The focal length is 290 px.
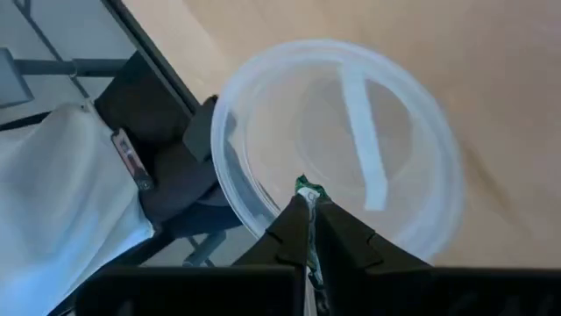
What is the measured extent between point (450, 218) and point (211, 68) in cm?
17.1

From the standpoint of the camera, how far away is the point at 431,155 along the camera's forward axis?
0.460 ft

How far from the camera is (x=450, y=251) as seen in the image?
0.510 ft

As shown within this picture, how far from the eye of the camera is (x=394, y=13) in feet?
0.409

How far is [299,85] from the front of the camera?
0.531ft

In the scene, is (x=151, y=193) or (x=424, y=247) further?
(x=151, y=193)

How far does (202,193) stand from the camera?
1.815 feet

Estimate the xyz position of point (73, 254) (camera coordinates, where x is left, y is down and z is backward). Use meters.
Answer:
(0.341, 0.154, -0.459)

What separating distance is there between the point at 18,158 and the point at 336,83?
21.47 inches

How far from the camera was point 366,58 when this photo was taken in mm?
137

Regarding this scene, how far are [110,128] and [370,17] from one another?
1.790ft

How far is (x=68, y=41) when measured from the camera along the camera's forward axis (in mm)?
1247

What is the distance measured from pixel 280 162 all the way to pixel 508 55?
128 mm

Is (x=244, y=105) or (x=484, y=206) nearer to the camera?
(x=484, y=206)

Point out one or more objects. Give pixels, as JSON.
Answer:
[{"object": "packet", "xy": [306, 188]}]

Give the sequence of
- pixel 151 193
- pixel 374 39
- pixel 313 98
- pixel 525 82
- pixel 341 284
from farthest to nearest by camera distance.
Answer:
pixel 151 193, pixel 313 98, pixel 374 39, pixel 525 82, pixel 341 284

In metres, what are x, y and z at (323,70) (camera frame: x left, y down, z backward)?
(-0.022, -0.047, -0.151)

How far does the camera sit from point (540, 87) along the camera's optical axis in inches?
4.30
